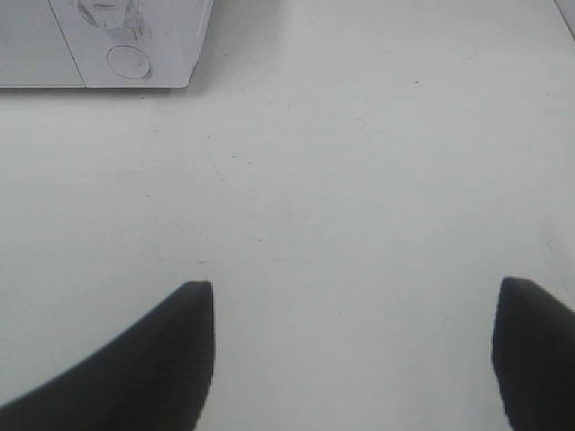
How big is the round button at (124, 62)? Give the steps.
Actual size ~ 3.5 cm
Edge pixels: (108, 62), (149, 62)
Apparent size = 149 - 108 = 41 px
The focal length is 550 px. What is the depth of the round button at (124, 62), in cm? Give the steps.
Depth = focal length * actual size / apparent size = 550 * 3.5 / 41 = 47.0 cm
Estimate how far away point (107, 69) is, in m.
0.494
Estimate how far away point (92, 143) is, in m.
0.487
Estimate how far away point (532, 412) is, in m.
0.102
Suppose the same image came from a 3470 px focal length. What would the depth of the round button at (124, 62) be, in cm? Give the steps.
Depth = focal length * actual size / apparent size = 3470 * 3.5 / 41 = 296.2 cm
